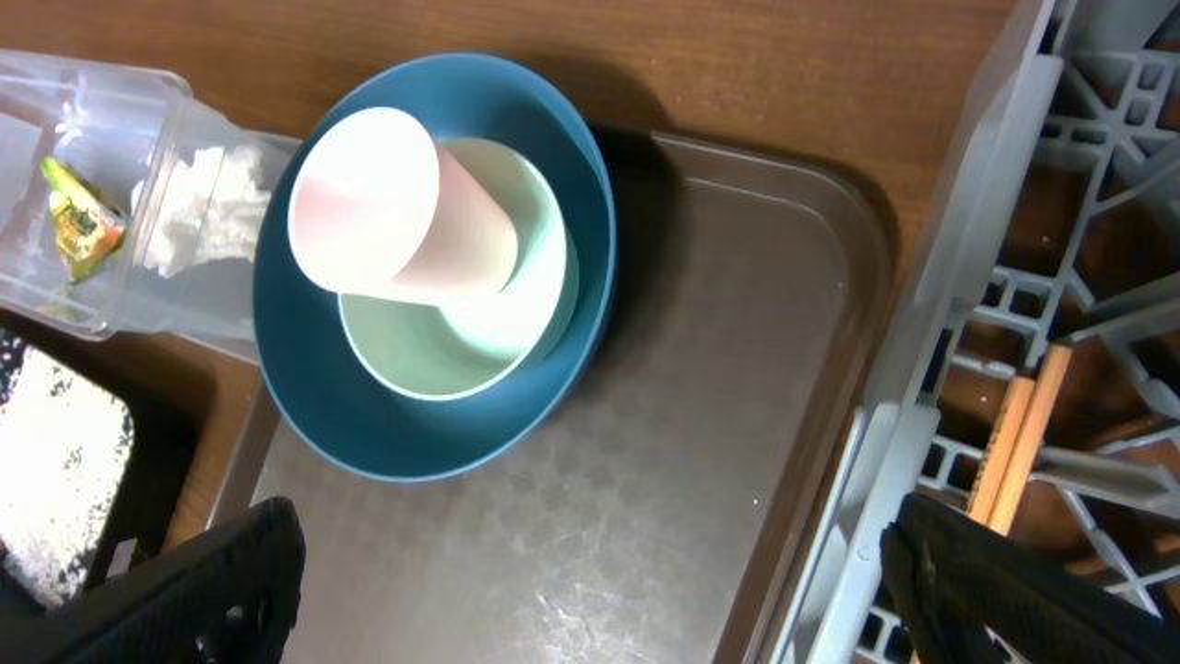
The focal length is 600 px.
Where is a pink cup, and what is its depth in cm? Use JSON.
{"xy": [399, 229], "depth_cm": 22.8}
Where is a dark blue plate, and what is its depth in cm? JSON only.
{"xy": [399, 439], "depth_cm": 29.3}
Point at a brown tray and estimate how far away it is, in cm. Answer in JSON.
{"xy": [600, 552], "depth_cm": 27.3}
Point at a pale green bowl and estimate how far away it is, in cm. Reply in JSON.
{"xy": [439, 353], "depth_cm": 30.1}
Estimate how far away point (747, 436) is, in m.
0.257
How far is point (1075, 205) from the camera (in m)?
0.222
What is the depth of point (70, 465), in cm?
42.1
